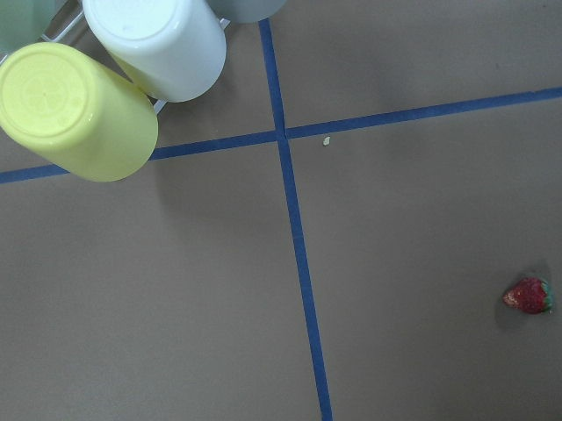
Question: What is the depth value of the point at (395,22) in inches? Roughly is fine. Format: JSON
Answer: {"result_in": 15}

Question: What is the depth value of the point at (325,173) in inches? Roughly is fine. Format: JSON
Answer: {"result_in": 14}

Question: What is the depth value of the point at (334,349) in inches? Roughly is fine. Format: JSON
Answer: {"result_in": 14}

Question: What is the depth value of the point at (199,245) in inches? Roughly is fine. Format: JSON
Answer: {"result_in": 14}

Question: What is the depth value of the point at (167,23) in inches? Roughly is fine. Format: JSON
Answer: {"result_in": 8}

